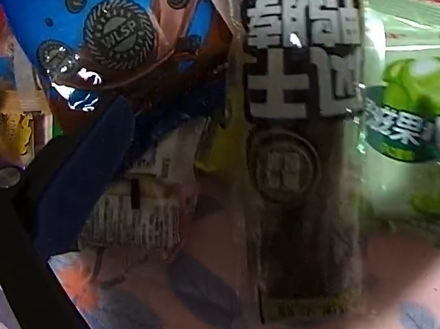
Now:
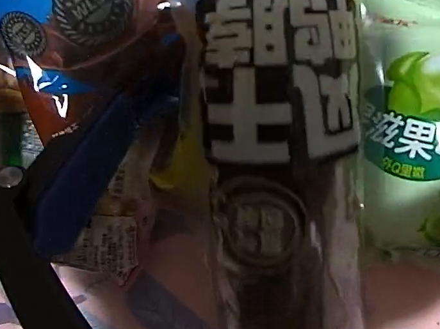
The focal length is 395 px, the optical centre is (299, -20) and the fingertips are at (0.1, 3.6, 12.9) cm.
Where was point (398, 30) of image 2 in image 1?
[391, 41]
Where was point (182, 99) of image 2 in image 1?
[226, 88]
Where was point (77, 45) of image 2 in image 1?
[106, 69]
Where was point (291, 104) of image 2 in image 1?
[309, 75]
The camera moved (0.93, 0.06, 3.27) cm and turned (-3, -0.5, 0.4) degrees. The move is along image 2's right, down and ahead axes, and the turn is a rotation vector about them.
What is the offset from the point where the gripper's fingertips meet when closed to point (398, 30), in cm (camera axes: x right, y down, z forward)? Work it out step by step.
In image 1: (391, 41)
Lens distortion: too large to triangulate
Estimated depth ≈ 11.1 cm
Right of the camera = (x - centre x) · depth / focal length = (398 - 299) · 11.1 / 395 = 2.8 cm
Down from the camera = (y - centre y) · depth / focal length = (30 - (-20)) · 11.1 / 395 = 1.4 cm
From the fingertips = (right, down, depth) - fingertips = (2.8, 1.4, 11.1) - (0.1, 3.6, 12.9) = (2.7, -2.2, -1.8) cm
Is that point where the fingertips would close? no
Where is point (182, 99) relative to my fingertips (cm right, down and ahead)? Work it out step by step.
In image 1: (226, 88)
Lens distortion: too large to triangulate
Estimated depth ≈ 12.1 cm
Right of the camera ≈ -3.8 cm
Down from the camera ≈ 3.9 cm
From the fingertips = (right, down, depth) - fingertips = (-3.8, 3.9, 12.1) - (0.1, 3.6, 12.9) = (-3.9, 0.3, -0.8) cm
Is that point where the fingertips would close? maybe
